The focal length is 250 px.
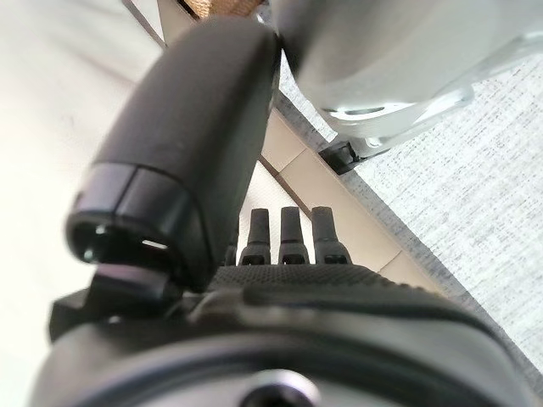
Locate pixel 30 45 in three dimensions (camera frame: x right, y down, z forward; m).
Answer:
(-0.329, -0.235, 0.378)

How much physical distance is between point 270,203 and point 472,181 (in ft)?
1.543

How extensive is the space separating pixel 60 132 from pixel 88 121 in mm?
39

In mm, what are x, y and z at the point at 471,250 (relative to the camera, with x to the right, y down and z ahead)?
(501, 111, 583)

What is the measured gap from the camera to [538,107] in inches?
19.89

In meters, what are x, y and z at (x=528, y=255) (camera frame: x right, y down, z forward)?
(0.610, 0.118, 0.554)

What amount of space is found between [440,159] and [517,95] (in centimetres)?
18.3

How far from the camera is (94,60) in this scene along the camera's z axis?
399mm

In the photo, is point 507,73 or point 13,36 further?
point 507,73

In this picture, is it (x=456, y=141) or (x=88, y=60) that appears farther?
(x=456, y=141)

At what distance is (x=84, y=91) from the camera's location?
14.91 inches

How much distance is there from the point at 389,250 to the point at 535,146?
1.283 ft

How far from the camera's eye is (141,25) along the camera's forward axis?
47.4 cm

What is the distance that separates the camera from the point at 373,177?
1.995ft

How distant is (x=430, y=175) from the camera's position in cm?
57.8

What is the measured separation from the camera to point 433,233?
0.596 m

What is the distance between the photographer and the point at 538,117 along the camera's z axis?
508 millimetres

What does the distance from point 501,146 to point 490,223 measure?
0.549 ft

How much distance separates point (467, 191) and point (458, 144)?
0.105 m

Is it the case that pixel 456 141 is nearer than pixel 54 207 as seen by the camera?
No

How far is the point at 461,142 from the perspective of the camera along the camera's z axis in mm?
551
